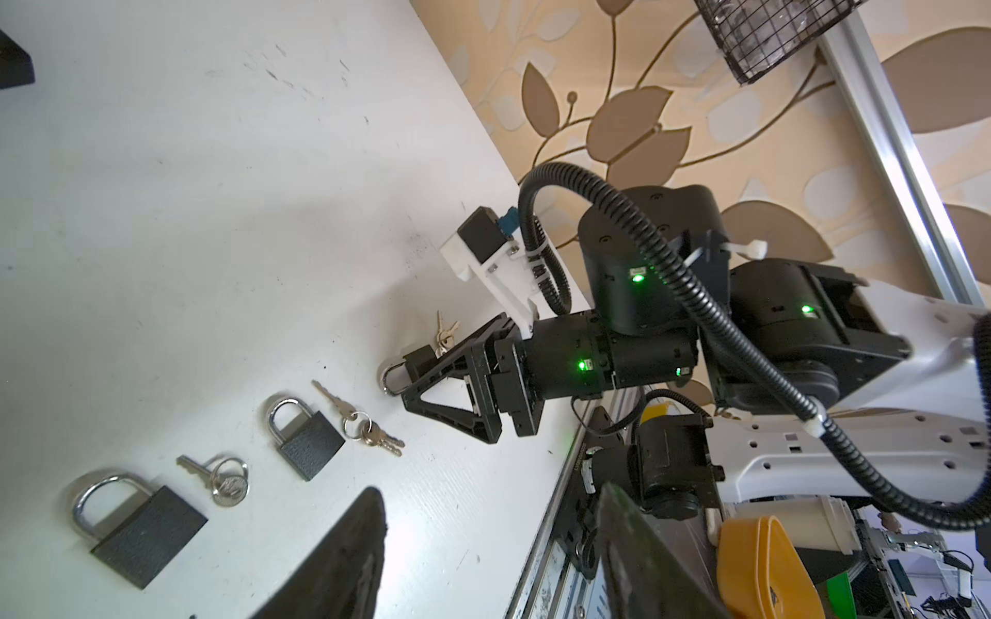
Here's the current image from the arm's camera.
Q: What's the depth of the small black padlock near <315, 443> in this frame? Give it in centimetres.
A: 22.9 cm
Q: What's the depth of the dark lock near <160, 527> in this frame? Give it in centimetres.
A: 17.0 cm
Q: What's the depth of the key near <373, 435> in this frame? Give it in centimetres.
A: 26.5 cm
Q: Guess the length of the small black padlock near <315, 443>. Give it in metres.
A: 0.050 m
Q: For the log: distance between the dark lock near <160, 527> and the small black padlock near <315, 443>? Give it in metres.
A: 0.077 m
